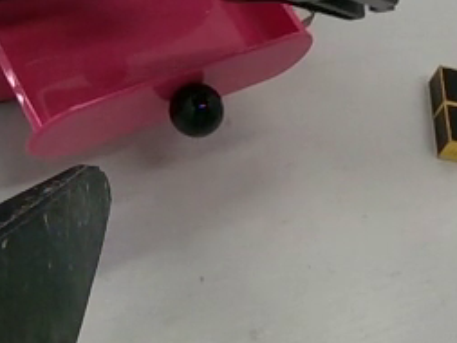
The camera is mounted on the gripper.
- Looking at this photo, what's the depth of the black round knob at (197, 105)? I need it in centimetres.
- About 39.1 centimetres
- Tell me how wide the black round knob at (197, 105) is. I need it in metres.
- About 0.029 metres
